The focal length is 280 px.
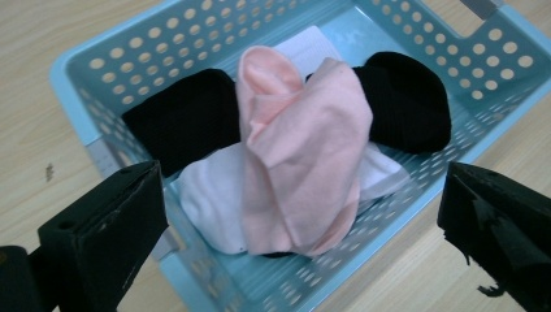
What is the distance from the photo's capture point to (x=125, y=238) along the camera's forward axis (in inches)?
2.73

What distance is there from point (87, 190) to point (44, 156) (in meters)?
0.051

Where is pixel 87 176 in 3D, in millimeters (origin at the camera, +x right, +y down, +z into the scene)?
(-160, 17, 239)

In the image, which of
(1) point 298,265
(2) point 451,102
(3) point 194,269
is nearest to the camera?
(3) point 194,269

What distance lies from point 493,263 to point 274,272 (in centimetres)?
17.3

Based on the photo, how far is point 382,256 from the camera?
0.233m

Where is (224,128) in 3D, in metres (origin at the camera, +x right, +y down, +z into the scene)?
(-0.044, -0.024, 0.243)

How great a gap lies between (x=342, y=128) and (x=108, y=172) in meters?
0.139

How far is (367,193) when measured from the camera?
21.5 centimetres

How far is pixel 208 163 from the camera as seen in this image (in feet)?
0.778

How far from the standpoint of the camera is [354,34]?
0.296 meters

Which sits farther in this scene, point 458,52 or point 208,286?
point 458,52

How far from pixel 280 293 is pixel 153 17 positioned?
208 millimetres

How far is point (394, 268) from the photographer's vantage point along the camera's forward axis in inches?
9.09

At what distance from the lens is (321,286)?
146 mm

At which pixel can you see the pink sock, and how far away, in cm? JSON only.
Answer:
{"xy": [306, 156], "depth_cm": 17.9}

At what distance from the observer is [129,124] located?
0.241 m

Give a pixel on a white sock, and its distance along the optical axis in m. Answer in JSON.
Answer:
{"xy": [212, 208], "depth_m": 0.225}

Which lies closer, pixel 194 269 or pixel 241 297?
pixel 194 269
